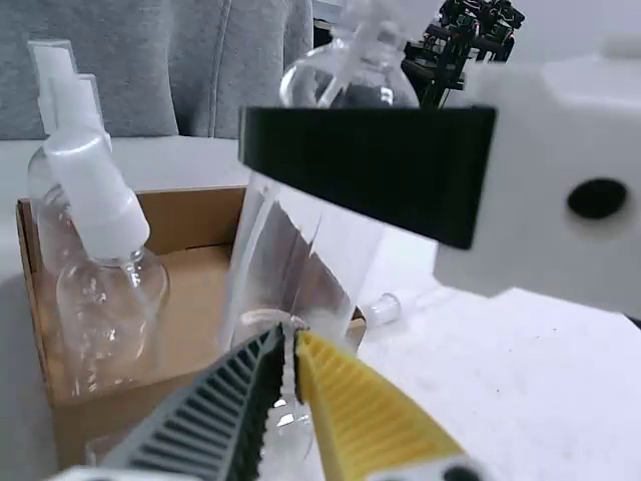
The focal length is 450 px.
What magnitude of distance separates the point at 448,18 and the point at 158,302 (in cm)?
160.8

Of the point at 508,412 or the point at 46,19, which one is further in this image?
the point at 46,19

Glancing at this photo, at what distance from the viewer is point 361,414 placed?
9.5 centimetres

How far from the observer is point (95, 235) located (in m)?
0.15

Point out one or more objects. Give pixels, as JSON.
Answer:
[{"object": "held bottle", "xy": [295, 252]}]

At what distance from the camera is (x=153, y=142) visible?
1.560 feet

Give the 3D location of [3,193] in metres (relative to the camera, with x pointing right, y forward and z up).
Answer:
(-0.249, 0.353, 0.036)

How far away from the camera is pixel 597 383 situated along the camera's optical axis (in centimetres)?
32.5

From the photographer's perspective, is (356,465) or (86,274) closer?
(356,465)

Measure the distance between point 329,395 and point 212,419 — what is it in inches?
1.04

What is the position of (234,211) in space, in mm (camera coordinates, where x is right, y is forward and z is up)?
(-68, 348, 22)

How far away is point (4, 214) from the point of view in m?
0.33

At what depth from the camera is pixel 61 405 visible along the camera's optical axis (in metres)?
0.17

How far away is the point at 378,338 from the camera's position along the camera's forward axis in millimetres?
316

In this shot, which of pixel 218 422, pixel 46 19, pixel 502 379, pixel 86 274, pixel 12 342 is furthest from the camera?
pixel 46 19

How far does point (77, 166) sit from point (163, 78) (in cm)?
34.7

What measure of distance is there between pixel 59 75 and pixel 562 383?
350mm

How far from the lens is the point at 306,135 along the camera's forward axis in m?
0.08
